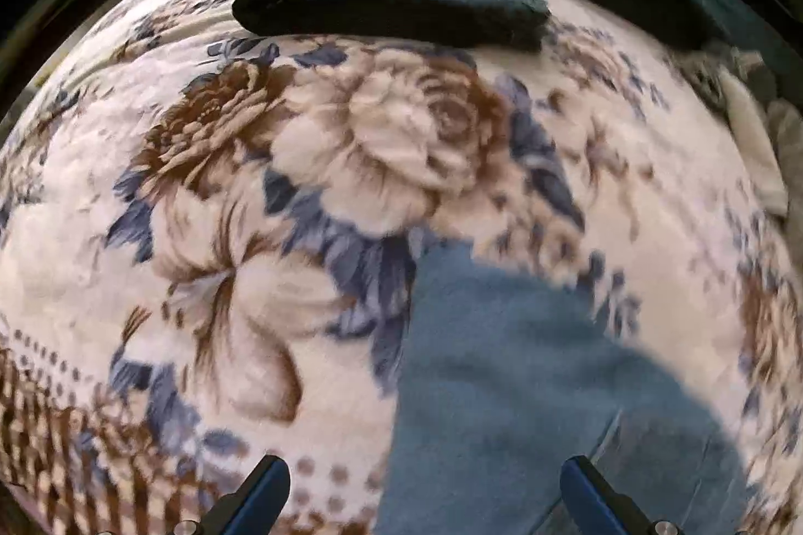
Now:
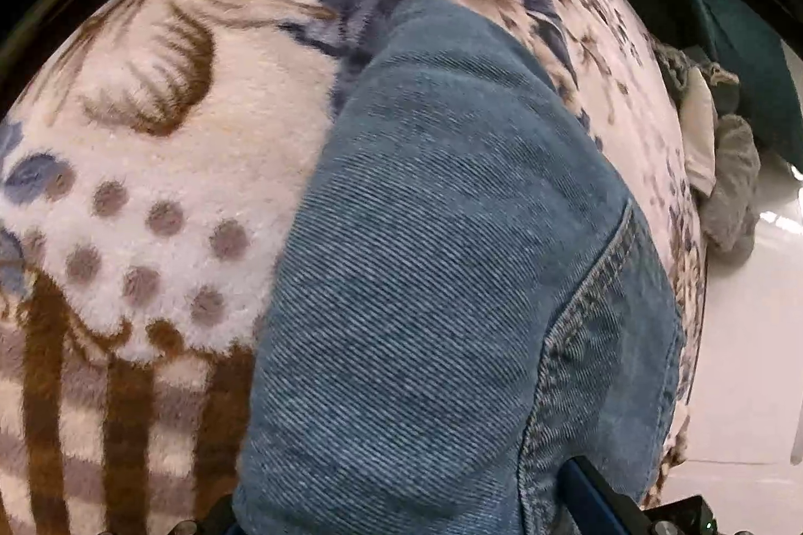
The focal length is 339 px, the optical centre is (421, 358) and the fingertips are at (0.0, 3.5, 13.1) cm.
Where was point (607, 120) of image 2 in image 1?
[629, 237]
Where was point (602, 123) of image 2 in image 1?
[623, 246]
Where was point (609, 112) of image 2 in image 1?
[631, 224]
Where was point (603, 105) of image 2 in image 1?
[623, 221]
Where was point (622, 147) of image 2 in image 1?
[657, 250]
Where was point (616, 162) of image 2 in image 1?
[646, 283]
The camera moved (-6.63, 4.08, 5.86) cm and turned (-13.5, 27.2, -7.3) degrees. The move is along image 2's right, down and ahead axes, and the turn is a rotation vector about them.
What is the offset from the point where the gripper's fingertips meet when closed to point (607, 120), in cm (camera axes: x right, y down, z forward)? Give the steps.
Match in image 1: (629, 237)
Lens distortion: too large to triangulate
Estimated depth ≈ 16.3 cm
Right of the camera ≈ 12.8 cm
Down from the camera ≈ -16.4 cm
From the fingertips = (right, down, depth) − fingertips = (12.8, -16.4, 16.3) − (0.0, 3.5, 13.1) = (12.8, -19.9, 3.2) cm
Between the fingers? no
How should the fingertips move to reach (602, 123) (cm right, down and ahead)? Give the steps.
Match in image 1: (623, 246)
Lens distortion: too large to triangulate
Estimated depth ≈ 15.9 cm
Right of the camera ≈ 12.0 cm
Down from the camera ≈ -15.5 cm
From the fingertips = (right, down, depth) − fingertips = (12.0, -15.5, 15.9) − (0.0, 3.5, 13.1) = (12.0, -19.0, 2.8) cm
Between the fingers? no
